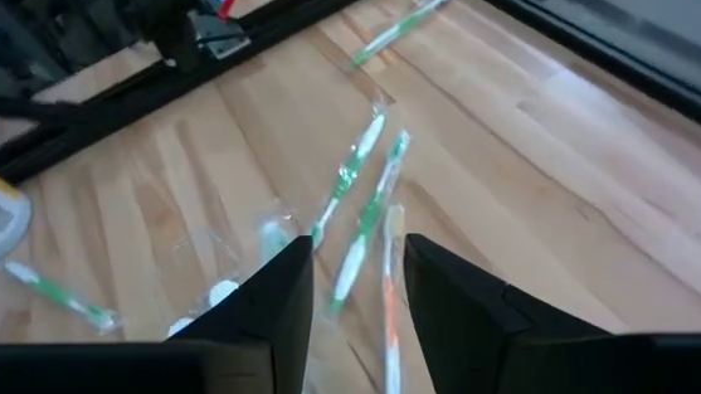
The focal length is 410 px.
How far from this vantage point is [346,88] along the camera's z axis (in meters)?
0.482

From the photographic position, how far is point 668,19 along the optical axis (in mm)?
444

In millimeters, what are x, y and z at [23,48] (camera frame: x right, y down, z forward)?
(-1112, -504, 1302)

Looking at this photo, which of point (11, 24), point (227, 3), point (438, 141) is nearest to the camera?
point (438, 141)

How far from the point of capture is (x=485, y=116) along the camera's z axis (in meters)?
0.422

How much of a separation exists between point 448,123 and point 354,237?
0.516 ft

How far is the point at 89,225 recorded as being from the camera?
1.447 ft

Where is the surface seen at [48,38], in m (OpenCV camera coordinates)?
(-1.057, -0.555, 1.346)

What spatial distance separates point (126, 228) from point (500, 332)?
45.1 cm

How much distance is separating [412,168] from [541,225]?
0.410 feet

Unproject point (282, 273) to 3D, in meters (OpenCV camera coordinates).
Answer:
(-0.014, 0.015, 0.082)

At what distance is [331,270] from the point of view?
36.2cm

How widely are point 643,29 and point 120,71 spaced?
674 mm

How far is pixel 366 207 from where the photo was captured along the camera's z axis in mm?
386

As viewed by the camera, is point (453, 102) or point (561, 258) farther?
point (453, 102)

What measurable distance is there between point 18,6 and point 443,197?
1.542 metres

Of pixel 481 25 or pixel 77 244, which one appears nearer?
pixel 77 244

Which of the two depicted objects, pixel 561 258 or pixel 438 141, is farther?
pixel 438 141

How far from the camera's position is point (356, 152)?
0.421m

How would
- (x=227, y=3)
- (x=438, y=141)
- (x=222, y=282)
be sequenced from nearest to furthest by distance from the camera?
(x=222, y=282) < (x=438, y=141) < (x=227, y=3)

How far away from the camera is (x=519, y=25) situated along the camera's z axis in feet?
1.587

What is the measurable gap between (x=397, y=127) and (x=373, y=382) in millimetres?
248

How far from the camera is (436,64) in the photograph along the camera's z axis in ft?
1.560
